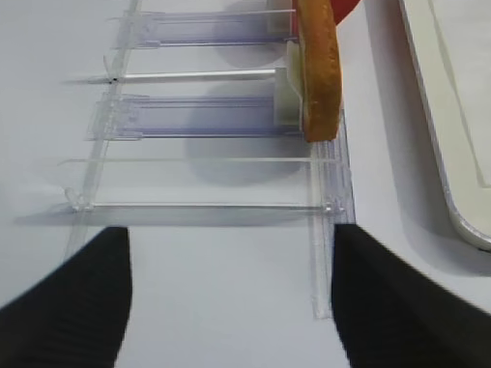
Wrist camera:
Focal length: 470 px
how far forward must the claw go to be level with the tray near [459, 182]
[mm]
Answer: 175 millimetres
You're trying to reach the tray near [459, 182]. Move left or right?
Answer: right
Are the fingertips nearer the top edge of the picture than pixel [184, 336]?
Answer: yes
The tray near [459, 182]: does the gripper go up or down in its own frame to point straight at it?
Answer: down
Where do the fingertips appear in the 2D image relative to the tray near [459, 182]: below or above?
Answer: below
